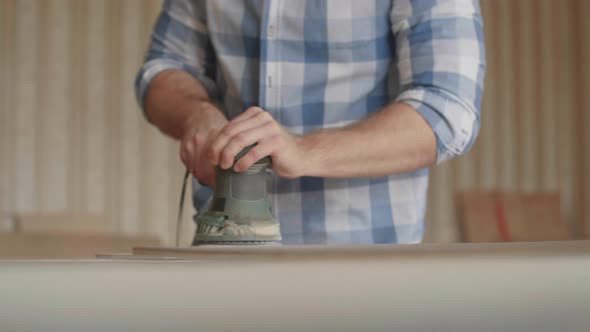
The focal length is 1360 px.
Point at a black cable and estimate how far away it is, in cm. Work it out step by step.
Pixel: (181, 208)
Edge pixels: (176, 245), (187, 169)
Size in pixels = sqrt((187 - 176)^2 + (245 - 169)^2) = 77 px
Physical size: about 10.9 cm
Distance = focal length * physical size / size in pixels = 1360 * 10.9 / 77 = 192.5 cm
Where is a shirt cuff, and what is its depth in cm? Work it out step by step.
Pixel: (161, 67)
Edge pixels: (135, 80), (212, 80)
Size in pixels = 212 - 135 = 77 px
Physical size: about 12.6 cm
Distance = focal length * physical size / size in pixels = 1360 * 12.6 / 77 = 222.5 cm
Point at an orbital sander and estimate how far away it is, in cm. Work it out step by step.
Pixel: (239, 208)
Edge pixels: (224, 243), (267, 156)
Size in pixels = sqrt((267 - 224)^2 + (243 - 156)^2) = 97 px
Physical size: about 11.7 cm
Distance = focal length * physical size / size in pixels = 1360 * 11.7 / 97 = 164.0 cm
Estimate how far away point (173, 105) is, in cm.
211.7
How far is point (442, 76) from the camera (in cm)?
195.8
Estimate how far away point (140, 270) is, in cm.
94.8
